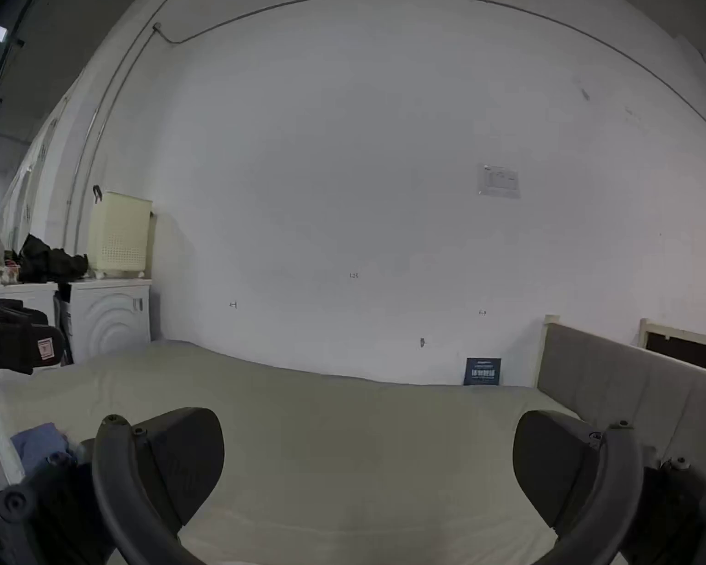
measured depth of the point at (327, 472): 19.8 inches.
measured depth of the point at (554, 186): 40.5 inches.
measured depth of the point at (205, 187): 53.7 inches.
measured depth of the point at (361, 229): 47.4 inches.
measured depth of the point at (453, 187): 44.4 inches.
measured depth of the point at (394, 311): 46.4 inches.
